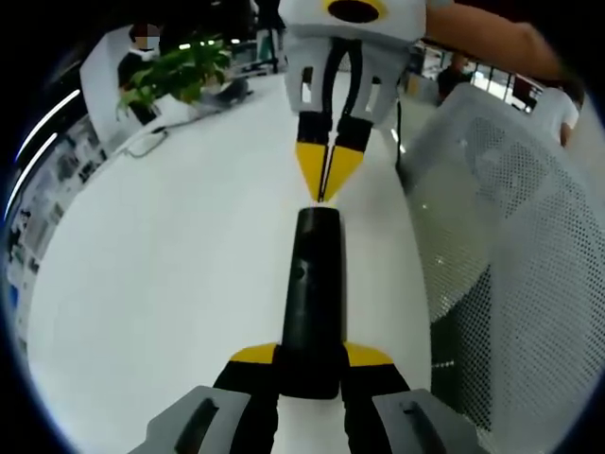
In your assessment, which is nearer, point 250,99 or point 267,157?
point 267,157

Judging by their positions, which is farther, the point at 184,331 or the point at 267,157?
the point at 267,157

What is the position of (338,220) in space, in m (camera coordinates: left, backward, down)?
(-0.023, -0.174, -0.021)

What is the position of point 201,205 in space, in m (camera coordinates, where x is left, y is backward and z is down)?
(0.134, -0.213, -0.047)

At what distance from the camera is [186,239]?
7.23 inches

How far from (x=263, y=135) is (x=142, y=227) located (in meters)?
0.25

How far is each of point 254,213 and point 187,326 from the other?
128mm

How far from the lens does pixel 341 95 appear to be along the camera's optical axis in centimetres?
49.7

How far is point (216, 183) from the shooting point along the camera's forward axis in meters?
0.24

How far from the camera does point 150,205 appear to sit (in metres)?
0.23

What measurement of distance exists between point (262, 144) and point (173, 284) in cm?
25.0

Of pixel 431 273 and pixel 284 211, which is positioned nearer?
pixel 431 273

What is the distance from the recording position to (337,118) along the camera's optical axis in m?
0.35

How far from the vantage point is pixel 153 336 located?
123 mm

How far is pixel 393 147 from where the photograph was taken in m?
0.28

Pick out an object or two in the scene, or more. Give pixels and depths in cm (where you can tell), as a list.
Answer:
- cable [144, 154]
- green plant [175, 71]
- white table [170, 284]: 15.3 cm
- long black remote control [315, 284]: 12.6 cm

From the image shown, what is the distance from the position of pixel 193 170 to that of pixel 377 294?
31.2 centimetres

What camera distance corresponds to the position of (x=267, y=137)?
12.09 inches
